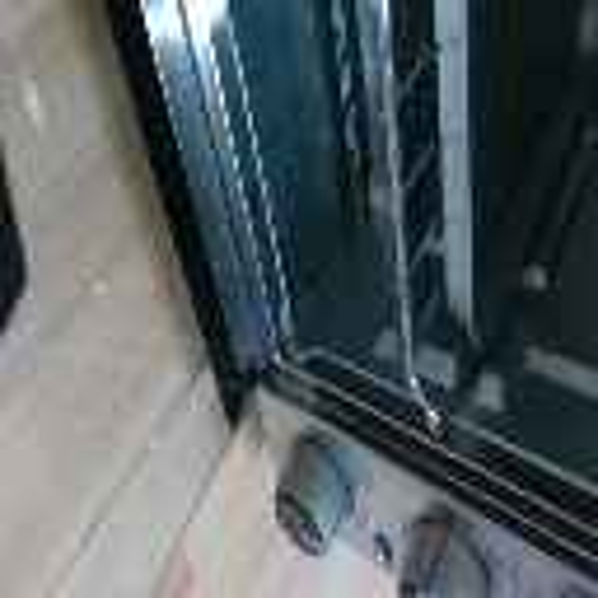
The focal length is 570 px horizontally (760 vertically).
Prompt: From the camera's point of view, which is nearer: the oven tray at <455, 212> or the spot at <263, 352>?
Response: Looks like the oven tray at <455, 212>.

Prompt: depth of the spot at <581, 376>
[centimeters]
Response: Looks like 23.0 cm.

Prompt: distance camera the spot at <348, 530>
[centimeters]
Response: Around 28.4 cm.

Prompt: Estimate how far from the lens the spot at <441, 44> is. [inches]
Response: It's 7.1 in away.

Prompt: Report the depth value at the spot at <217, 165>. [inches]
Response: Around 8.8 in.

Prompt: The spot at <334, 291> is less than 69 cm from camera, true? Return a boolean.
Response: true

